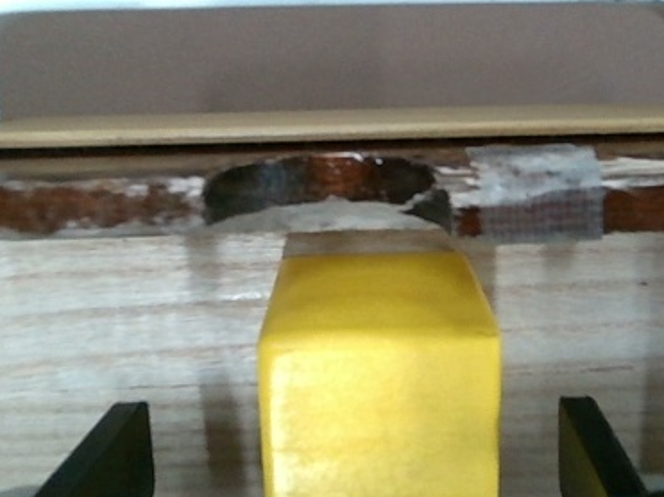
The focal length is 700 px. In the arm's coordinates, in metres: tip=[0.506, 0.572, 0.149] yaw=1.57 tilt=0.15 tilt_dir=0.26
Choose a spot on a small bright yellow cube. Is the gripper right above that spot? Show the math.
Small bright yellow cube: at (380, 392)
Spot straight below the gripper: (356, 411)
Offset right in the picture ≈ 0.006 m
Offset up in the picture ≈ 0.019 m
Picture right, in the arm's axes = (cos(yaw), sin(yaw)) = (cos(1.57), sin(1.57)) = (0.001, 1.000)
Picture up, in the arm's axes = (-sin(yaw), cos(yaw)) = (-1.000, 0.001)
Move = offset right × picture right + offset up × picture up = 0.006 × (0.001, 1.000) + 0.019 × (-1.000, 0.001) = (-0.019, 0.006) m
New position = tip + move = (0.506, 0.572) + (-0.019, 0.006) = (0.487, 0.578) m
Length of the move = √((-0.019)² + 0.006²) = 0.01992 m
Lined up (within 0.02 m)? 0.01992 < 0.02, so yes
